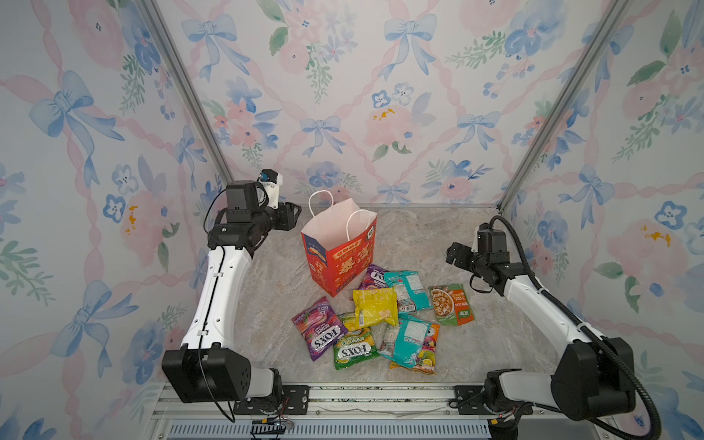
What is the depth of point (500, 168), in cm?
111.7
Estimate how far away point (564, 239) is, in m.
0.902
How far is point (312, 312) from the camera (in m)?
0.885
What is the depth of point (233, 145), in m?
1.031
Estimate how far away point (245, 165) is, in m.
1.106
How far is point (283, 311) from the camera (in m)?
0.920
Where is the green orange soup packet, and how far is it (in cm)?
(450, 304), 93.3 cm
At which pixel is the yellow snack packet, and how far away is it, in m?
(372, 306), 0.872 m
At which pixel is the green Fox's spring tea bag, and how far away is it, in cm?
(354, 347), 82.4 cm
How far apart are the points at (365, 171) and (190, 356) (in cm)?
89.4
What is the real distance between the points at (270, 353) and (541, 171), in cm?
115.8
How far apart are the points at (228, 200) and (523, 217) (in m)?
1.104
